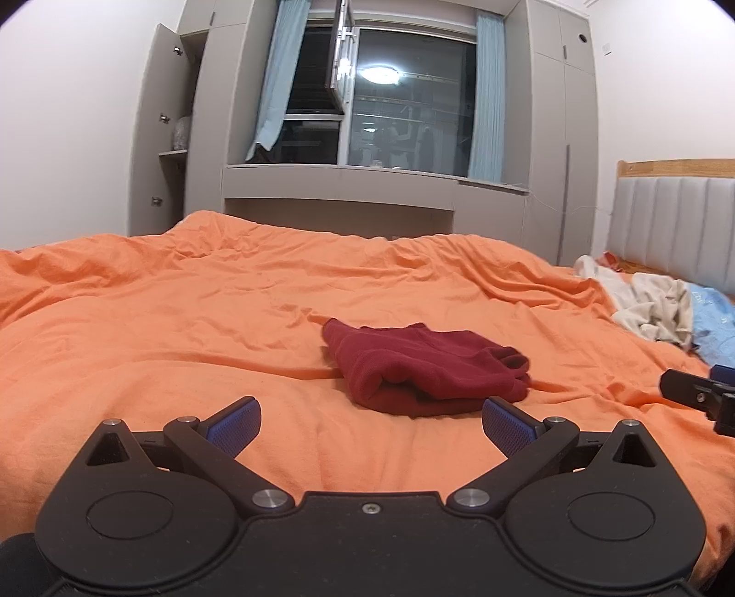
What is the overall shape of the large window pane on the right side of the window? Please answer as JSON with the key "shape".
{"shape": "rectangular"}
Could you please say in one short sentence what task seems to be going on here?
The gripper seems to be about to pick up or fold a piece of cloth on the bed.
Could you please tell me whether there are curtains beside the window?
Yes, there are.
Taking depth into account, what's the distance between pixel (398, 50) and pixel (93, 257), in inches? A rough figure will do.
107 inches.
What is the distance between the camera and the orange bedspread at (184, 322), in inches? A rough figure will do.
21 inches.
